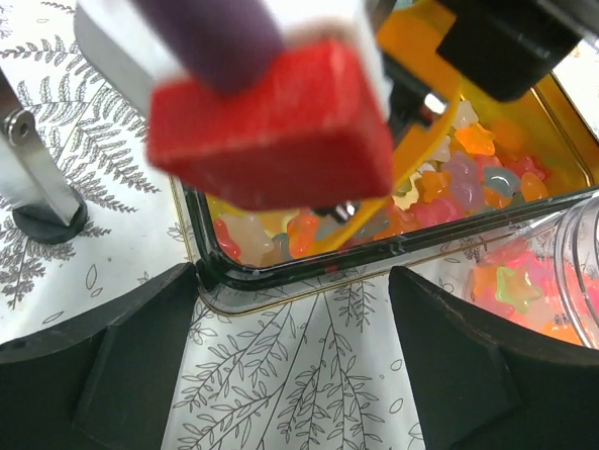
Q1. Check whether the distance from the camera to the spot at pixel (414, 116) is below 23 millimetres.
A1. no

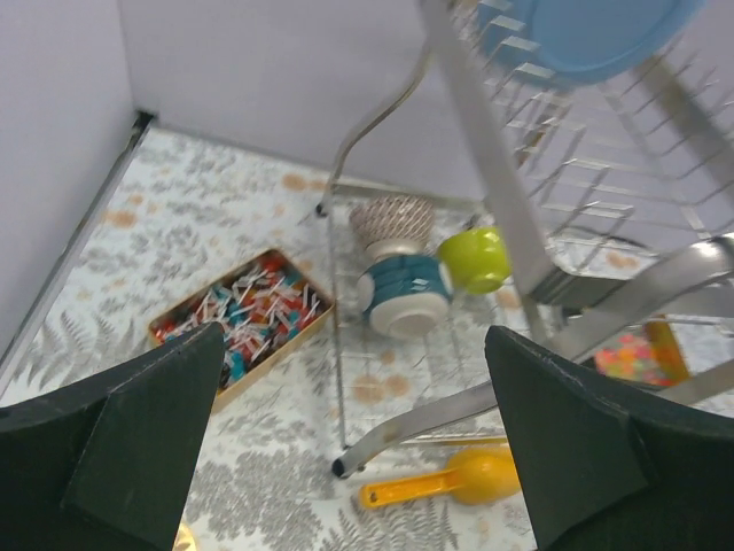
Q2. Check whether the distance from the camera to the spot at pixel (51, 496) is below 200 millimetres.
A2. yes

